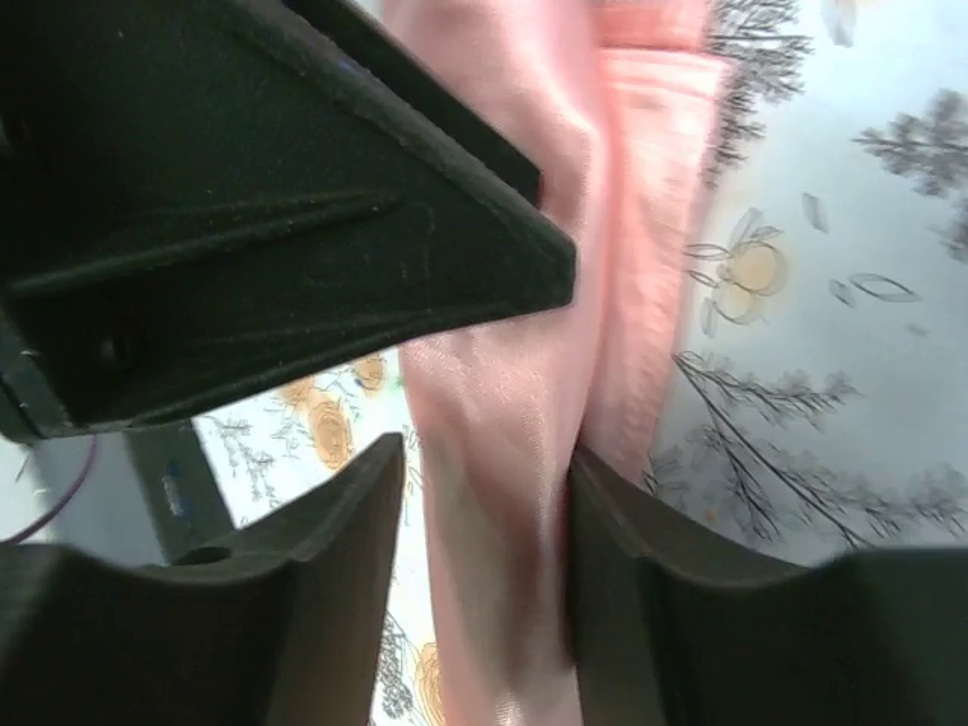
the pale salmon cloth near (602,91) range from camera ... 13.1 cm.
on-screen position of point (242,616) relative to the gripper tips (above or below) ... Below.
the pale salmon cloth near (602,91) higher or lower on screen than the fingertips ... Higher.
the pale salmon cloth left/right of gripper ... Right.
